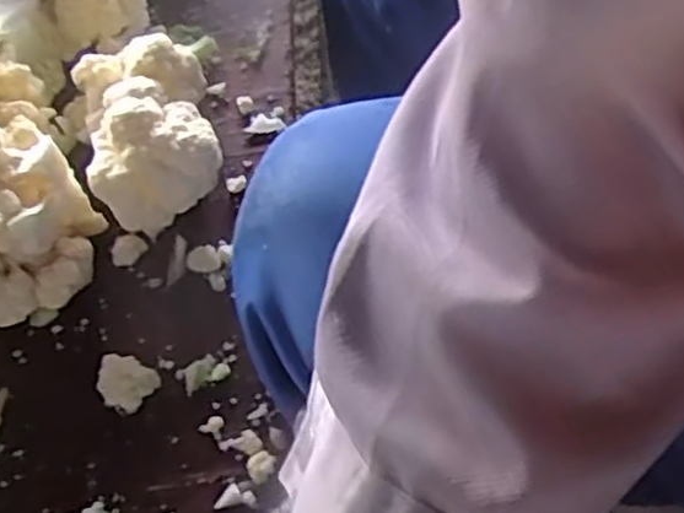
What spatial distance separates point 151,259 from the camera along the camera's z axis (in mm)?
447

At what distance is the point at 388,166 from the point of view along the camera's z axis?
278 millimetres

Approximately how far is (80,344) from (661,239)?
0.29m

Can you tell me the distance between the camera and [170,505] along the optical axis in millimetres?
388

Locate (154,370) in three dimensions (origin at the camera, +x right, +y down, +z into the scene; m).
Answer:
(-0.091, 0.055, 0.416)

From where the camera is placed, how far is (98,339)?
429 millimetres

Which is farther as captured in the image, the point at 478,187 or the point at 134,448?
the point at 134,448

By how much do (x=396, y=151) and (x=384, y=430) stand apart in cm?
9.0

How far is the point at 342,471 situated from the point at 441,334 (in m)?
0.06

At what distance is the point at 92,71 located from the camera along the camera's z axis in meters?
0.44

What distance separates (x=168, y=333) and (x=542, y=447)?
0.746 ft

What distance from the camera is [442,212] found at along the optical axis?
265 millimetres

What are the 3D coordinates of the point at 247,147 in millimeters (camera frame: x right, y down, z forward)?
(-52, -60, 474)

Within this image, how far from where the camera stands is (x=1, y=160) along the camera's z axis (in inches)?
15.55

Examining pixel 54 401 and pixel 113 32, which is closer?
pixel 54 401

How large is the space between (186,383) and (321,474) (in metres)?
0.15

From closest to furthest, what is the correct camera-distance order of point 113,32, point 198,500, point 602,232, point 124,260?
point 602,232 < point 198,500 < point 124,260 < point 113,32

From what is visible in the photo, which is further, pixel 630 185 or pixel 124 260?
pixel 124 260

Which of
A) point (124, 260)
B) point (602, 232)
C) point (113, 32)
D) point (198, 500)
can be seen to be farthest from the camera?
point (113, 32)

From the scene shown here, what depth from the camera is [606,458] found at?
0.856 feet

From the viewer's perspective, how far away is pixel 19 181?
0.40 meters

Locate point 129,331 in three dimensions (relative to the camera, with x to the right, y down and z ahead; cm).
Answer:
(-10.6, 3.8, 42.9)

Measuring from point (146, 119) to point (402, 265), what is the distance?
0.20 metres
